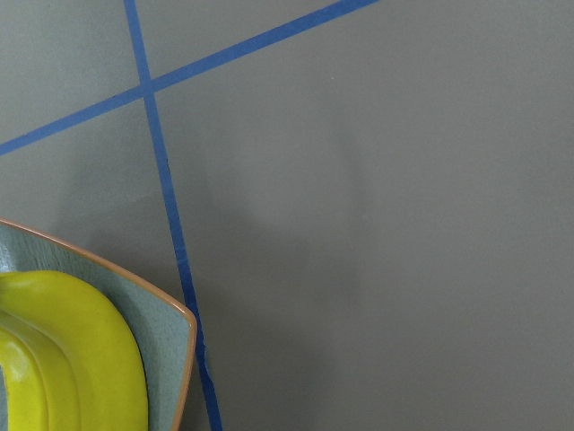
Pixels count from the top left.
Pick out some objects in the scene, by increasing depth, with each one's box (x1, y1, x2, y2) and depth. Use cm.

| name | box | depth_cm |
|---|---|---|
| gray square plate | [0, 219, 196, 431] | 26.0 |
| yellow banana | [0, 271, 148, 431] | 26.1 |
| yellow banana | [0, 310, 80, 431] | 27.3 |
| yellow banana | [0, 328, 48, 431] | 28.7 |

